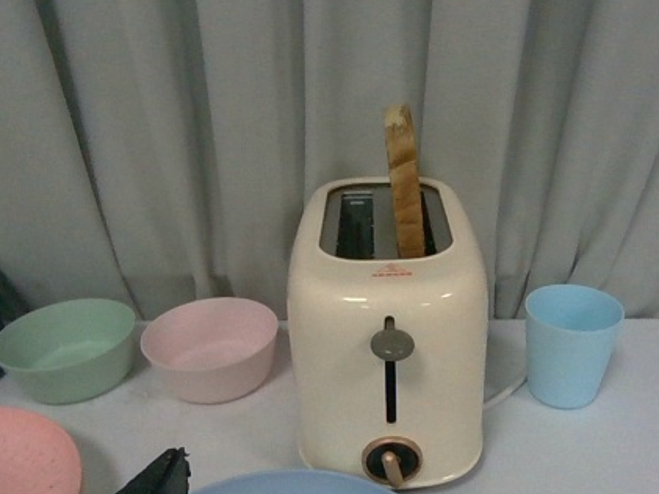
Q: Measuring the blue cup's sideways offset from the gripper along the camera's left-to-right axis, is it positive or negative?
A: positive
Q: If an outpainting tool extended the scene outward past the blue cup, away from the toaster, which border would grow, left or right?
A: right
